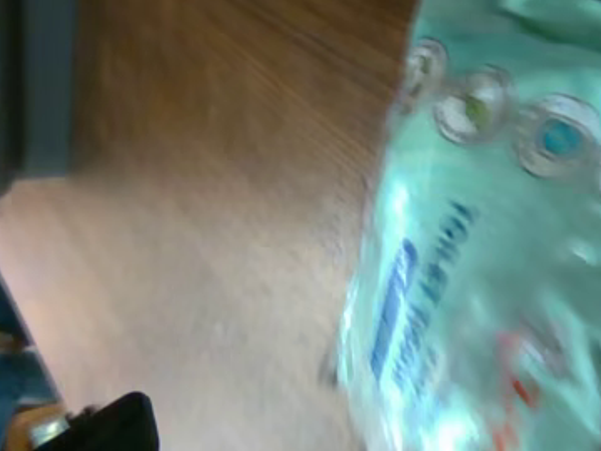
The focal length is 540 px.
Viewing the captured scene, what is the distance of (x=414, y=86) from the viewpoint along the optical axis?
3.88 inches

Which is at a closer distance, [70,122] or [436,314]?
[436,314]

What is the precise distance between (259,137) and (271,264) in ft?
0.160

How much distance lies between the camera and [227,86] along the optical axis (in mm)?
220

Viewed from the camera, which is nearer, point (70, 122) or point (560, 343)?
point (560, 343)

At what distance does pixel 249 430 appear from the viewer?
0.247 m

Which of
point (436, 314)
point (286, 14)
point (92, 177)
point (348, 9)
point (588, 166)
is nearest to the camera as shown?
point (588, 166)

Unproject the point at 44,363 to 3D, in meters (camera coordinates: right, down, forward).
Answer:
(-0.227, 0.124, 0.524)

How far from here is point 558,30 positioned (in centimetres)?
8.6

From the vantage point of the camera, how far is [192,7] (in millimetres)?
231

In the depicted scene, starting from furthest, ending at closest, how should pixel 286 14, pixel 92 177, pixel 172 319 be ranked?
pixel 92 177 > pixel 172 319 > pixel 286 14

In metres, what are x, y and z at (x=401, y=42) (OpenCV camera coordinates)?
(0.028, -0.051, 0.148)

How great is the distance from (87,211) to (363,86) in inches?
10.18

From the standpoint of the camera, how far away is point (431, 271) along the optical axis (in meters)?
0.098

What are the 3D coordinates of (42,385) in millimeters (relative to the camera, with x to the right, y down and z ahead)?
(-642, 404, 1476)

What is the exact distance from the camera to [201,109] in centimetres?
23.8

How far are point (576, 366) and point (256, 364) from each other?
16.9cm

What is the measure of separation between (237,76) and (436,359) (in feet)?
0.485

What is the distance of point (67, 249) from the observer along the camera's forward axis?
41.2cm

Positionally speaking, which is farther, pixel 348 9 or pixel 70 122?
pixel 70 122

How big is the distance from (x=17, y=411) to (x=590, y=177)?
166.1cm

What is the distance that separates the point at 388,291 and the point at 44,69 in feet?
0.995

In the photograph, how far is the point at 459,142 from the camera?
0.092 meters
